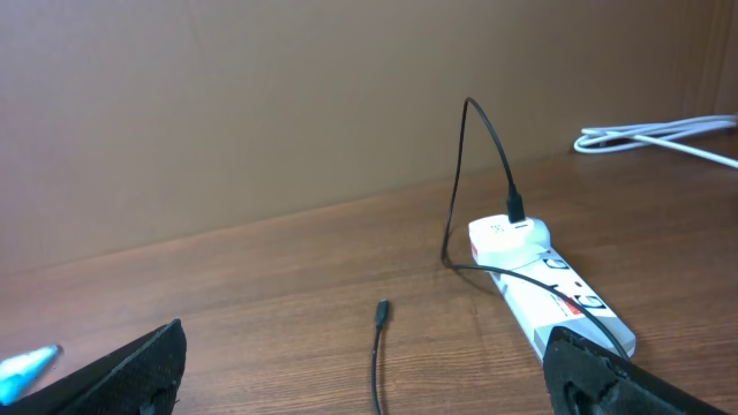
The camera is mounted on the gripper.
Operator: is point (510, 287) behind point (472, 32) depth-wise
Robot: No
Operator: Does point (633, 227) lie beyond 490 mm of the camera?
Robot: No
Operator: At what distance from the camera does point (236, 241) appear? (in millimeters) Roughly is fine.
Robot: 602 mm
Operator: How far does point (310, 136) lie from the point of view of this shot? (in millimeters) Roughly is fine.
Robot: 590 mm
Operator: Quick sanity check: point (46, 250) more than 420 mm out from the camera?
Robot: Yes
Operator: How far is point (424, 118) from where the picture was taken? (in millimeters) Roughly is fine.
Robot: 575 mm
